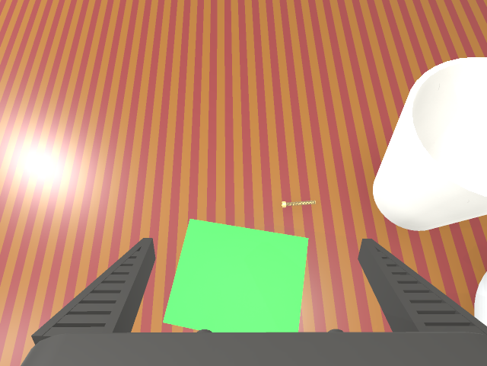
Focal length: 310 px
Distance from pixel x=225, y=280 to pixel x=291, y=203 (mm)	84 millimetres
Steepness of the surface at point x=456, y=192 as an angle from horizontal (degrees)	83°
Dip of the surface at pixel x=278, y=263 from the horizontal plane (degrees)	0°
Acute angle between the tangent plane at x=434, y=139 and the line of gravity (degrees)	7°
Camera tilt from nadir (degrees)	24°
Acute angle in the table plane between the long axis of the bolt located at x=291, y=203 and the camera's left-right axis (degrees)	3°
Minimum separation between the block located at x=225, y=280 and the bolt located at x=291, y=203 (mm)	31 millimetres
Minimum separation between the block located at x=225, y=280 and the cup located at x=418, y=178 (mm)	59 millimetres
